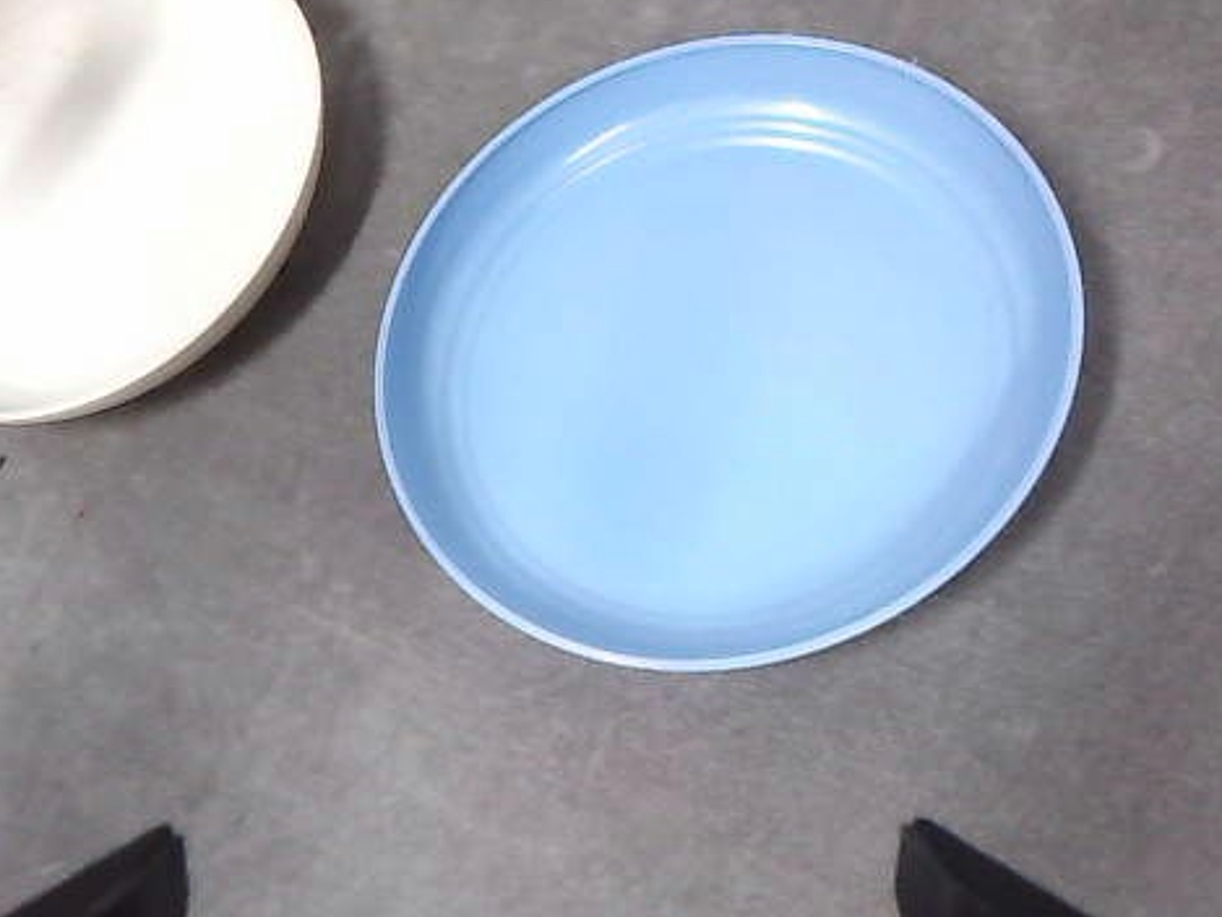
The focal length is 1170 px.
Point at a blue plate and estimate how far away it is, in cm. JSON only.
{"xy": [733, 352], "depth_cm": 35.8}
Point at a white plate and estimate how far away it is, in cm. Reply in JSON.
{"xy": [76, 181], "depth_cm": 44.7}
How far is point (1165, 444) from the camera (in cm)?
31.8
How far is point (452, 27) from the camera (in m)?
0.432
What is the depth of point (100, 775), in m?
0.371
